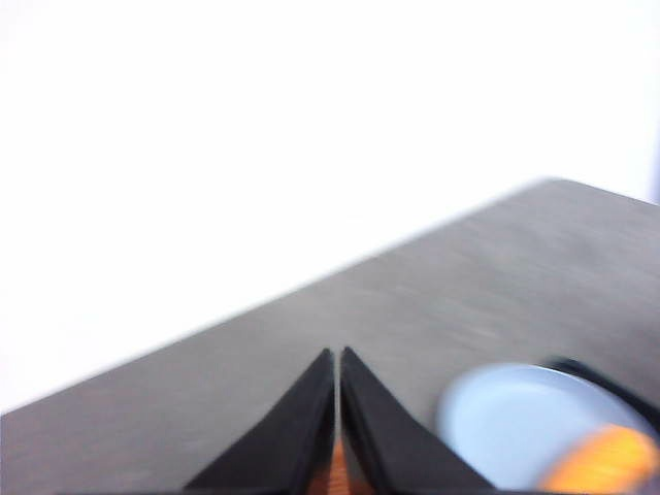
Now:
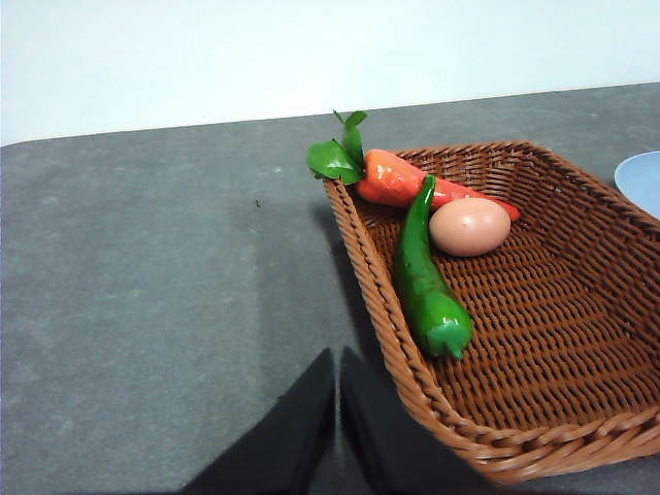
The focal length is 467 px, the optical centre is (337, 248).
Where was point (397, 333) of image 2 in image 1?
out of view
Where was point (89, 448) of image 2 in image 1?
out of view
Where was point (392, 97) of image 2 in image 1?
[229, 305]
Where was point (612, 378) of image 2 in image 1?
out of view
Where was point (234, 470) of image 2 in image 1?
on the gripper
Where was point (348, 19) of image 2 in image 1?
[168, 260]
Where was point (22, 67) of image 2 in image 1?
out of view
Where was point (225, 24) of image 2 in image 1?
[29, 305]
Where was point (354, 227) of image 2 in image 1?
out of view
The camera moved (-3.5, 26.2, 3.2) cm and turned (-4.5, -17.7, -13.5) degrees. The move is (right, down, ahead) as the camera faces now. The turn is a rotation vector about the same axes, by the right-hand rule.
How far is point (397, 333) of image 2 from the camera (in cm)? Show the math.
Match in image 1: out of view, so can't triangulate
Depth ≈ 21.8 cm
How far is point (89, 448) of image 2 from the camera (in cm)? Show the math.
Match in image 1: out of view, so can't triangulate
Depth ≈ 24.9 cm
